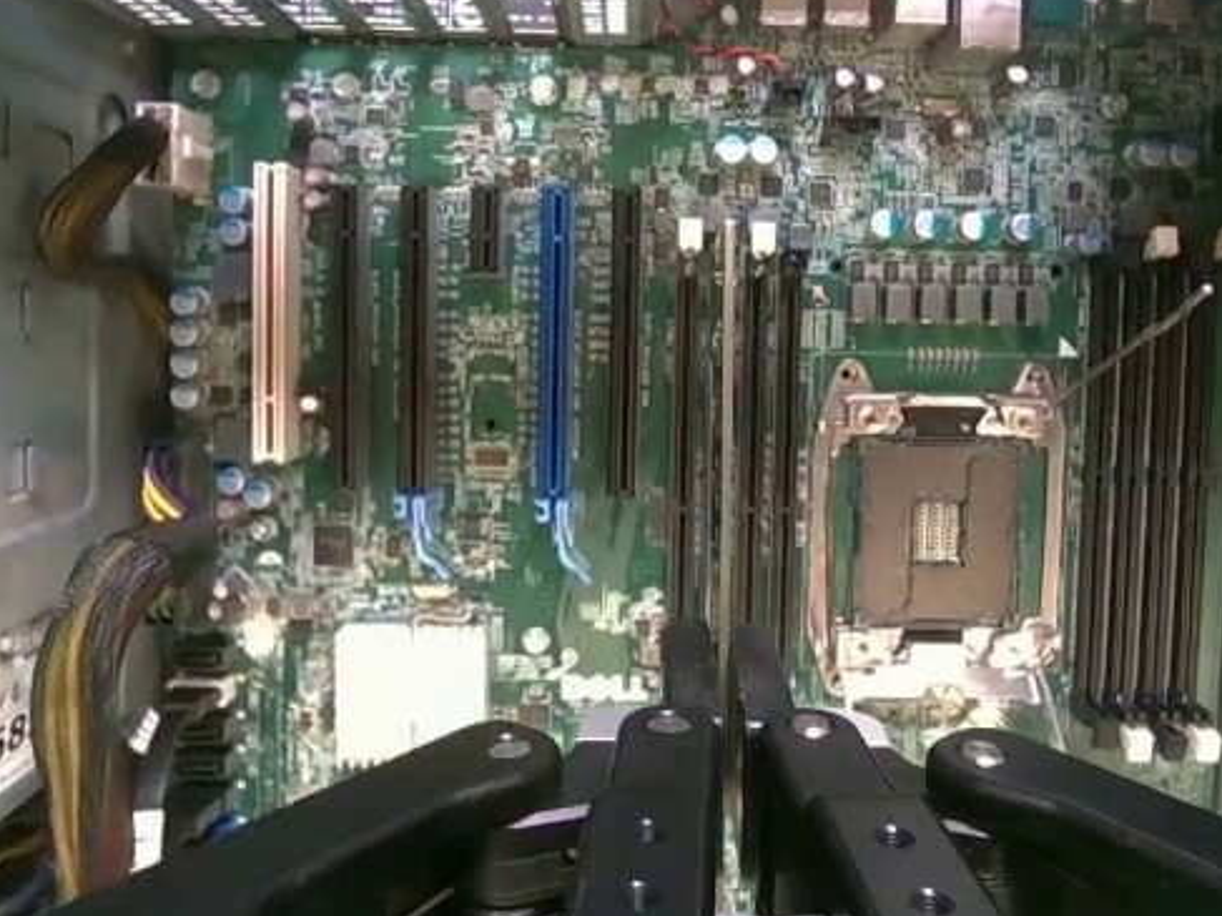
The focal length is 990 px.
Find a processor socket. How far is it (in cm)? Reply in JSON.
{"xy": [937, 518], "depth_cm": 29.6}
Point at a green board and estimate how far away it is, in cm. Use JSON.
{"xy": [488, 407], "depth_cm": 29.3}
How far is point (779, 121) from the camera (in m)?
0.290
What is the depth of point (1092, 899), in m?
0.092
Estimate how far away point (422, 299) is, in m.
0.284
